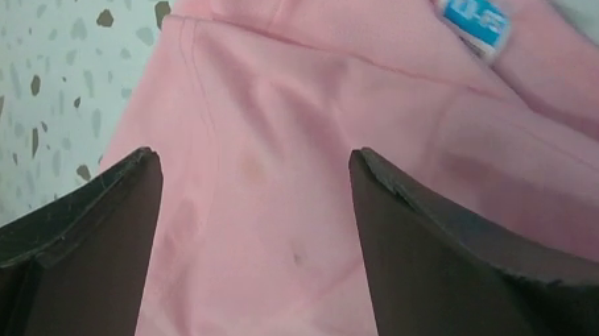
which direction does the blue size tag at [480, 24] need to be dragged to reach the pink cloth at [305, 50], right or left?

left

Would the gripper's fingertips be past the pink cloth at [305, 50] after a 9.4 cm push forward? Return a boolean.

true

